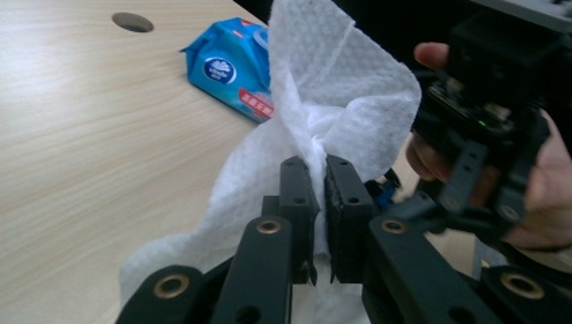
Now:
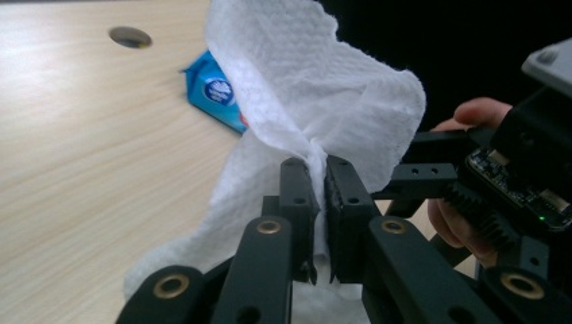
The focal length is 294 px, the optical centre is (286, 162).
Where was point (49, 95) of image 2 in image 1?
[50, 67]
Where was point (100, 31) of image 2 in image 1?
[103, 15]
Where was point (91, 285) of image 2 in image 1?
[86, 241]
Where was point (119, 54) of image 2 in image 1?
[121, 36]
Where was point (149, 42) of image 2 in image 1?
[151, 27]
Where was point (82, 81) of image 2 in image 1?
[84, 58]
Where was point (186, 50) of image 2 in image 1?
[187, 37]
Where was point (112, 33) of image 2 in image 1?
[115, 17]
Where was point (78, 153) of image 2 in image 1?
[78, 120]
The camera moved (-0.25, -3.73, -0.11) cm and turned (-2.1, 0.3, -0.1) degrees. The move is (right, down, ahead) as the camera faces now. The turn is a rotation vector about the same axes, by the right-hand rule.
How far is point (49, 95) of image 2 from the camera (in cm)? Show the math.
Match in image 1: (50, 67)
Lens distortion: small
Corrected for the turn = (50, 67) rotated by (2.1, -0.3, 0.1) degrees = (45, 54)
Shift in y = 54 - 95 = -41 px
Pixels from centre = 54 - 162 = -108 px
Depth = (focal length · move down - pixels from centre · move ahead) / shift = (294 · (-3.73) - (-108) · (-0.11)) / (-41) = (-1096.62 - 11.88) / (-41) = -1108.5 / (-41) = 27.0 cm
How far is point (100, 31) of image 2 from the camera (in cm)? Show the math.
Match in image 1: (103, 15)
Lens distortion: small
Corrected for the turn = (103, 15) rotated by (2.1, -0.3, 0.1) degrees = (98, 0)
Shift in y = 0 - 31 = -31 px
Pixels from centre = 0 - 162 = -162 px
Depth = (focal length · move down - pixels from centre · move ahead) / shift = (294 · (-3.73) - (-162) · (-0.11)) / (-31) = (-1096.62 - 17.82) / (-31) = -1114.44 / (-31) = 35.9 cm
